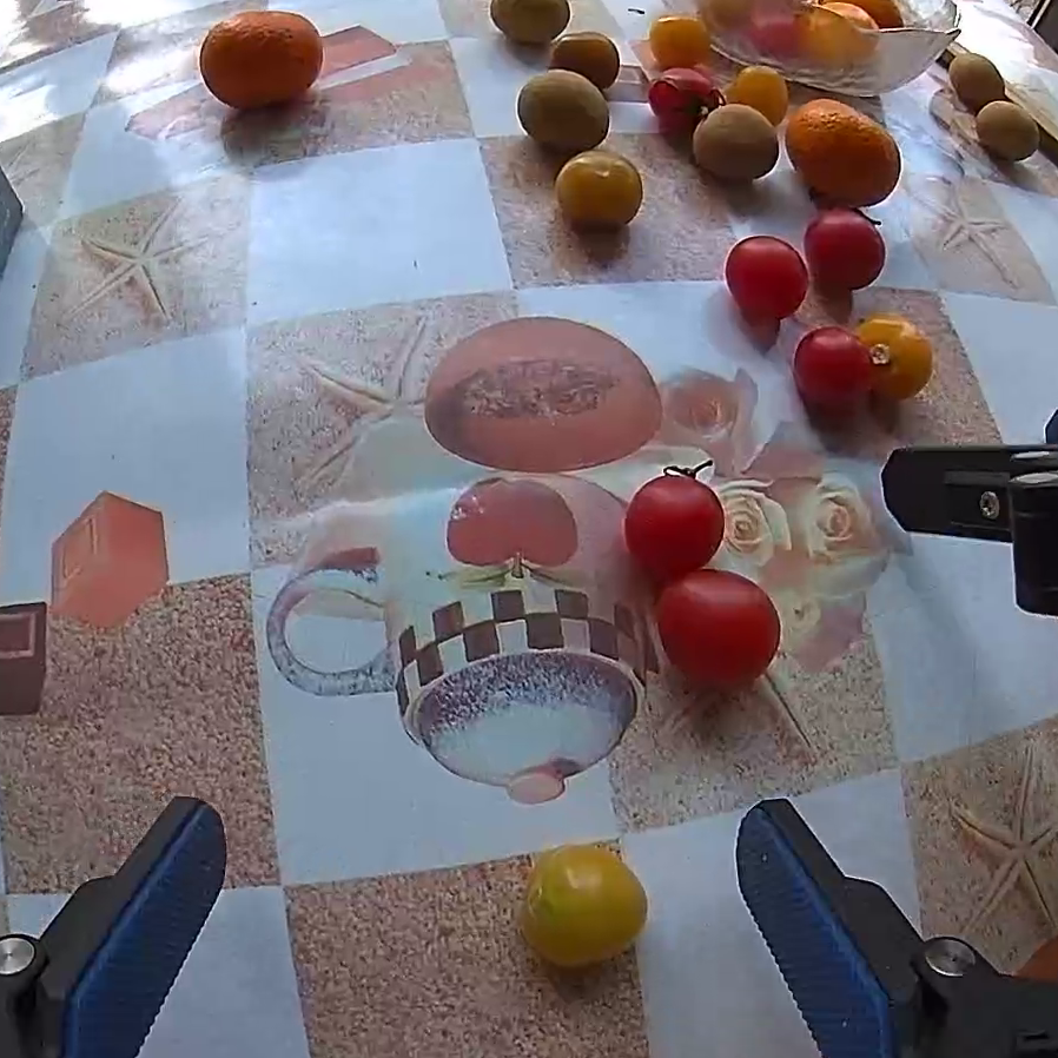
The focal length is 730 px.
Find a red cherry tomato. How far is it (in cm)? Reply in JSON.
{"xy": [718, 623], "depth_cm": 12.9}
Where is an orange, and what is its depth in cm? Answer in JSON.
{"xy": [259, 54], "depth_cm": 16.3}
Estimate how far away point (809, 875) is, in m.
0.086
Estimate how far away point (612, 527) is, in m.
0.152
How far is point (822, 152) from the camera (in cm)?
16.1
